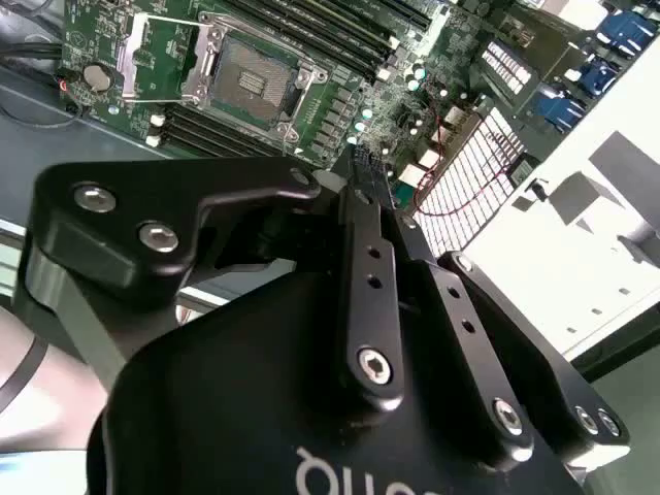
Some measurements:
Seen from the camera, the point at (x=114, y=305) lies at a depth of 73 mm.
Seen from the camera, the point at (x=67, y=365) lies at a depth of 407 mm.
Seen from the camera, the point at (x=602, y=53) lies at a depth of 198 mm.
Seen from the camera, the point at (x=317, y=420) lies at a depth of 65 mm.
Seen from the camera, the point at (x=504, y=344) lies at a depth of 110 mm.
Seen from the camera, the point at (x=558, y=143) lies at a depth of 188 mm.
